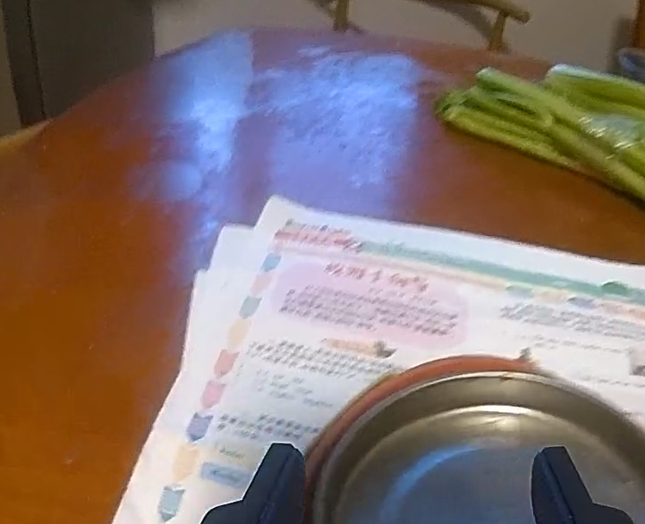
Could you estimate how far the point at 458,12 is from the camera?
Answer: approx. 1248 mm
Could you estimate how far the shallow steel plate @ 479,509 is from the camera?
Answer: approx. 191 mm
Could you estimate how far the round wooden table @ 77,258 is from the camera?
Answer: approx. 329 mm
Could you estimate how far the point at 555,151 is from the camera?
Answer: approx. 449 mm
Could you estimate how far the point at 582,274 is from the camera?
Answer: approx. 335 mm
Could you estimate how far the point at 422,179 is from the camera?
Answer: approx. 413 mm
